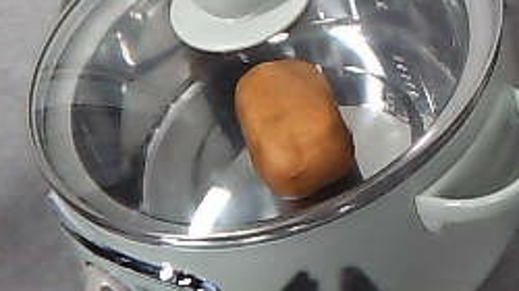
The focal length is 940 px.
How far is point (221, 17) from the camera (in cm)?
42.6
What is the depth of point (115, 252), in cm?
41.6
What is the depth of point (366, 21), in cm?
54.5
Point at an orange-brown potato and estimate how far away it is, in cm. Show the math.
Pixel: (299, 142)
Endpoints: (247, 145), (337, 106)
Span in pixels = √((337 − 247)² + (145 − 106)²) = 98 px
True span ≈ 5.0 cm
Depth = focal length × true span / span in pixels = 940 × 5.0 / 98 = 48.0 cm
